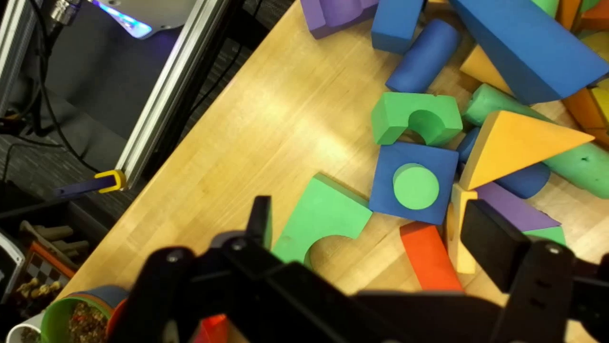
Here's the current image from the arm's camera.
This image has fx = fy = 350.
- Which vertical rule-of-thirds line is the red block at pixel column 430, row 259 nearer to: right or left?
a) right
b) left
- a)
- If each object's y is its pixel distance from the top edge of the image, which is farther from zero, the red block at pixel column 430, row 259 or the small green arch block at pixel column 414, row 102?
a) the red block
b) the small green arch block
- a)
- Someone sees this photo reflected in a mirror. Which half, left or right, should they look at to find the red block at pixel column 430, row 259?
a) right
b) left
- b)
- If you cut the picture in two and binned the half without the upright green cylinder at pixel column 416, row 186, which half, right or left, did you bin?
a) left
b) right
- a)
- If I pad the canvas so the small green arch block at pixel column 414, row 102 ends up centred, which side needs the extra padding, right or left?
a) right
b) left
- a)
